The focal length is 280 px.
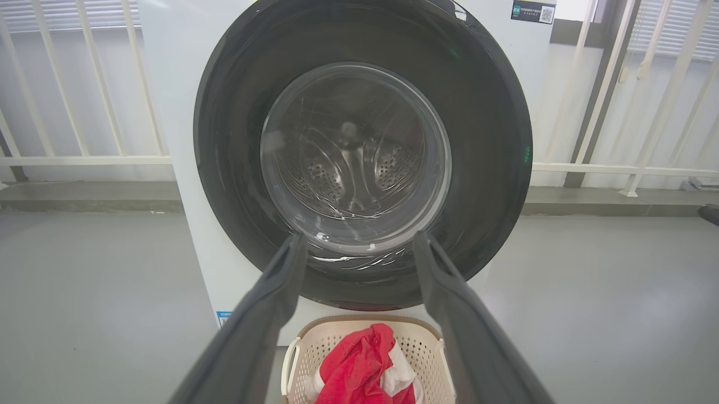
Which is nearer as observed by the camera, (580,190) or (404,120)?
(404,120)

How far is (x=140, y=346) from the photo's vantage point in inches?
26.42

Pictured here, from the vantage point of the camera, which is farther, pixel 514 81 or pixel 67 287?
pixel 67 287

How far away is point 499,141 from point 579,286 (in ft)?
2.765

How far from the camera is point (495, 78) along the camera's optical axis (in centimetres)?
32.5

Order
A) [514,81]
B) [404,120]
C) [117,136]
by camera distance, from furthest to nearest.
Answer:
[117,136], [404,120], [514,81]

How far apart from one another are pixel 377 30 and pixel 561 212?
1.549 meters

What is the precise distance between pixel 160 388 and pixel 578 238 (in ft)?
5.063

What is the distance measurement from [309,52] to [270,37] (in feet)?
0.176

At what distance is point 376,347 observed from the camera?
0.449 m

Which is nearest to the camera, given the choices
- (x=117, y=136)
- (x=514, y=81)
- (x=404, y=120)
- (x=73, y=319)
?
(x=514, y=81)

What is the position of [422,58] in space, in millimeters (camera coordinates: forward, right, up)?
(361, 87, 183)

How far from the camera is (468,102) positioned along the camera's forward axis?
36.6cm

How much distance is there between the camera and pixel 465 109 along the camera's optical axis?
37.2 centimetres

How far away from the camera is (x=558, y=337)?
685mm

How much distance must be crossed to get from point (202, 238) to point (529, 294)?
3.052ft

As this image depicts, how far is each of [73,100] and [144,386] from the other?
1.340 m

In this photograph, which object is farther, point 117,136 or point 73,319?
point 117,136

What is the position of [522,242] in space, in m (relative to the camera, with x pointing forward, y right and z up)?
(1.161, 0.710, -0.200)

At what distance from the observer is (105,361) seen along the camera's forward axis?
2.065ft

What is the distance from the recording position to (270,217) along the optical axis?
0.488 m

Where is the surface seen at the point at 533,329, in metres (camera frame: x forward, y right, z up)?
(0.715, 0.472, -0.358)

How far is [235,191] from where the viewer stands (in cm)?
45.8
